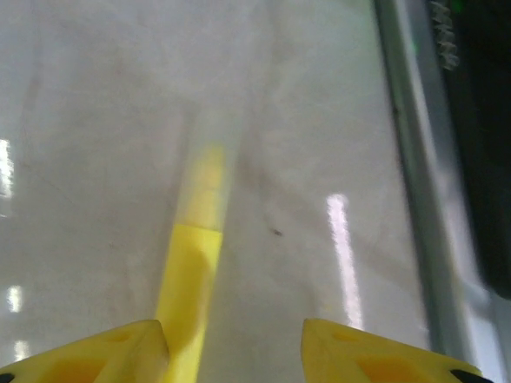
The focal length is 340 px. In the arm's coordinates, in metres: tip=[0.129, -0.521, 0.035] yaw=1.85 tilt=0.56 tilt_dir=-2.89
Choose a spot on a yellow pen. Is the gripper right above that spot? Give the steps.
Yellow pen: at (188, 287)
Where the gripper would land: (230, 326)
Error right in the picture ≈ -0.012 m
Error up in the picture ≈ 0.013 m
Picture right, in the arm's axes = (cos(yaw), sin(yaw)) = (cos(1.85), sin(1.85)) = (-0.276, 0.961)
Picture up, in the arm's axes = (-sin(yaw), cos(yaw)) = (-0.961, -0.276)
Move = error right · picture right + error up · picture up = -0.012 · (-0.276, 0.961) + 0.013 · (-0.961, -0.276) = (-0.009, -0.015) m
Target = tip + move = (0.129, -0.521) + (-0.009, -0.015) = (0.120, -0.536) m
Distance to move = √((-0.009)² + (-0.015)²) = 0.017 m
Lined up (within 0.02 m)? 0.017 < 0.02, so yes
